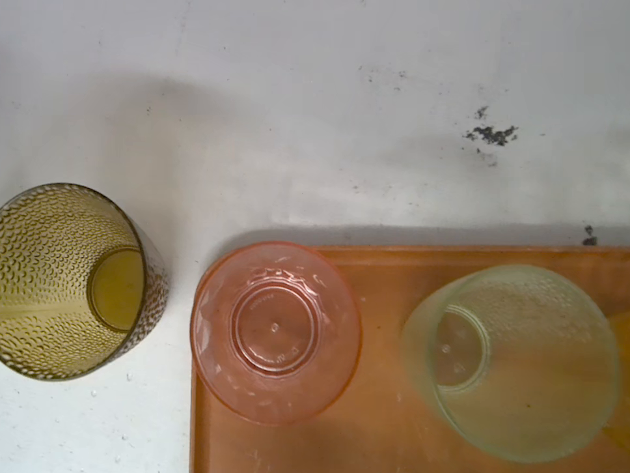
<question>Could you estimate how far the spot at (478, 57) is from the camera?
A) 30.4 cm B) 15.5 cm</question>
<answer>A</answer>
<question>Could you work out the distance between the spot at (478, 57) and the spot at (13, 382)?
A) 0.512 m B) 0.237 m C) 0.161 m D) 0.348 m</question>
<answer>D</answer>
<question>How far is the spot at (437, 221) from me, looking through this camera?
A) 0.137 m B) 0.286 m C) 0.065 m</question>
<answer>B</answer>
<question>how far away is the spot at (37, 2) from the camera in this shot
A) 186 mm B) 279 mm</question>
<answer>B</answer>
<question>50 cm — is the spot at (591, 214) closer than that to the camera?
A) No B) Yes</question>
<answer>B</answer>
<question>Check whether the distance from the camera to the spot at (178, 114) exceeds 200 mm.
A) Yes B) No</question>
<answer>A</answer>
